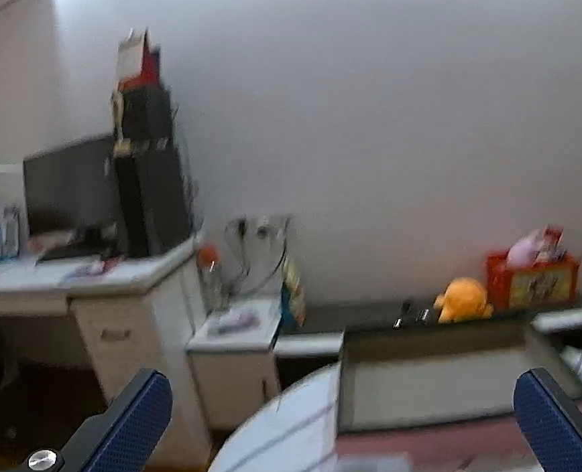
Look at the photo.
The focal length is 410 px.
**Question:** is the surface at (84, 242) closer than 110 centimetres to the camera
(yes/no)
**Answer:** No

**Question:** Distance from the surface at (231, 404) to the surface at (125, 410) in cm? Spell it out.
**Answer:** One hundred thirty-nine centimetres

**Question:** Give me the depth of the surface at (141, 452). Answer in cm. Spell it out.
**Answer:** Nine centimetres

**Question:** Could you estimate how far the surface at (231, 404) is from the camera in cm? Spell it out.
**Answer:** One hundred thirty-six centimetres

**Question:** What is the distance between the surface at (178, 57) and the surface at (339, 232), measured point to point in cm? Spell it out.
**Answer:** Ninety-six centimetres

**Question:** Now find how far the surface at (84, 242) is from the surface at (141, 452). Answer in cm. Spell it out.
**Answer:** One hundred seventy-seven centimetres

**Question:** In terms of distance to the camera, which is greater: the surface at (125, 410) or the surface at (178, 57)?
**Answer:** The surface at (178, 57)

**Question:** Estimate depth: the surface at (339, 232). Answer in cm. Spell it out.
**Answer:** One hundred fifty-six centimetres

